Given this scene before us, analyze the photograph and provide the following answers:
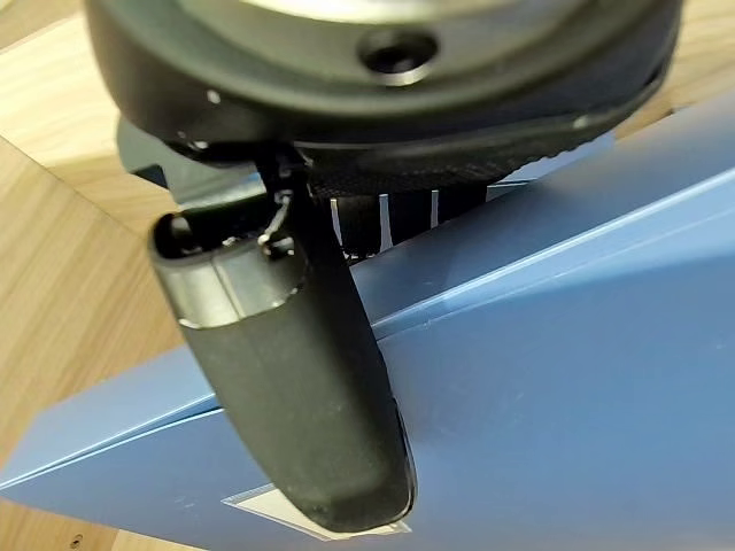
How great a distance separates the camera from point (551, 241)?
0.281ft

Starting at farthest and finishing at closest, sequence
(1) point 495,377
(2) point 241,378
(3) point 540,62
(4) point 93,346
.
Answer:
1. (4) point 93,346
2. (1) point 495,377
3. (2) point 241,378
4. (3) point 540,62

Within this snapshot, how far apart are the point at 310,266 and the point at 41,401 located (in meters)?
0.38

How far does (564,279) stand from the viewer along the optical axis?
0.287ft

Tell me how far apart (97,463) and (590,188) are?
0.19 m

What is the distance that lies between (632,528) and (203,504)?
208 mm

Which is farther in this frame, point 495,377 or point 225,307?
point 495,377

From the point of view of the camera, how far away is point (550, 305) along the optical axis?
92 millimetres

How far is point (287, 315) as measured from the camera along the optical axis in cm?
6.6

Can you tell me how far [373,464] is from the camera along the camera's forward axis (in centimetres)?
8.5

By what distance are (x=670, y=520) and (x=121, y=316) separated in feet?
1.53

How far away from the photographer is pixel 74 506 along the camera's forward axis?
0.477 ft

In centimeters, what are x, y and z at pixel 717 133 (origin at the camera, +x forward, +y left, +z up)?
(8.2, -8.5, 3.7)

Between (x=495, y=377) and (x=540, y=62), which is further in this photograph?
(x=495, y=377)

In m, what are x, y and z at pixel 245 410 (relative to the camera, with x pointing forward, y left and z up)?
(0.074, 0.026, -0.027)

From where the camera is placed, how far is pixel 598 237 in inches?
3.27

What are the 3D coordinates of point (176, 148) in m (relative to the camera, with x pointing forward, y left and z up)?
(0.062, 0.034, 0.025)

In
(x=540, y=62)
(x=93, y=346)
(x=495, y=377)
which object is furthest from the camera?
(x=93, y=346)

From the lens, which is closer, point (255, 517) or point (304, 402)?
point (304, 402)

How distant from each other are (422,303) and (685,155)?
0.242 ft

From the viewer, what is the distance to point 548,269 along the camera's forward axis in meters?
0.09

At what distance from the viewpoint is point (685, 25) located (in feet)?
0.51

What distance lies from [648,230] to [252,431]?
4.08 inches
